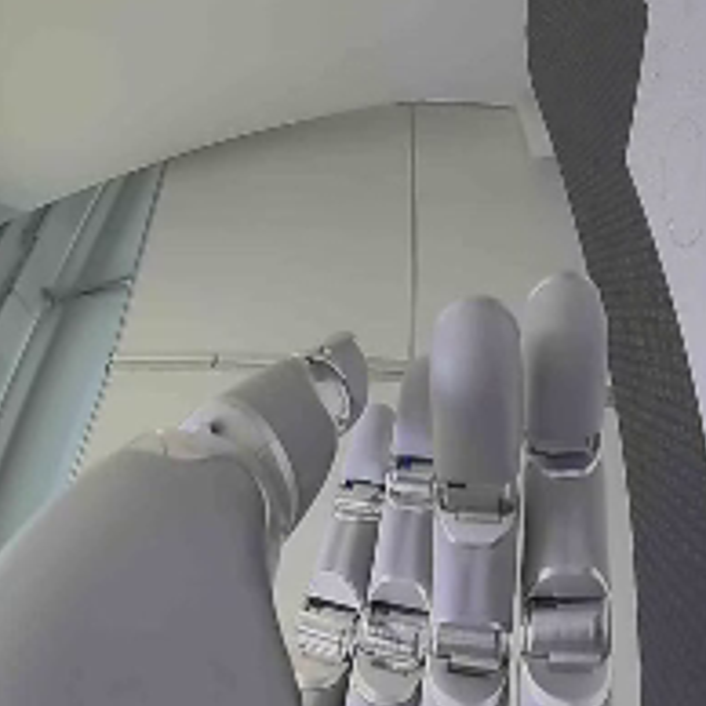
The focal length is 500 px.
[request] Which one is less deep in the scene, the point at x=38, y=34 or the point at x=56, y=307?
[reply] point at x=38, y=34
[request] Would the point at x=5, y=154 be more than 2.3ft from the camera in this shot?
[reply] Yes
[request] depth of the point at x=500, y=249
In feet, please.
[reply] 4.4
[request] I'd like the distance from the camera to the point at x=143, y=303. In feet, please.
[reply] 4.7
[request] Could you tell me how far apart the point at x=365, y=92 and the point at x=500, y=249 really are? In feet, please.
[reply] 1.7
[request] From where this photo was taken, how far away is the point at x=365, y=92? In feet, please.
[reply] 4.8
